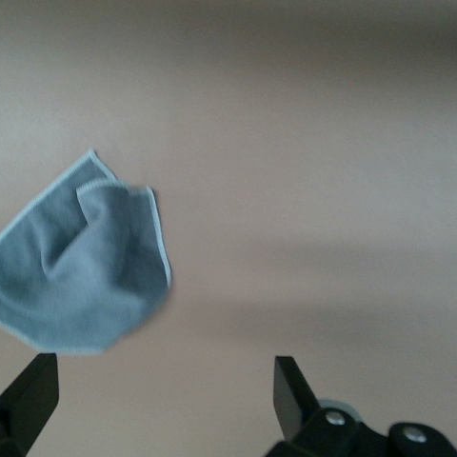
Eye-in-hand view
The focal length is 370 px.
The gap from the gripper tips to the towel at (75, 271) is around 10 inches.
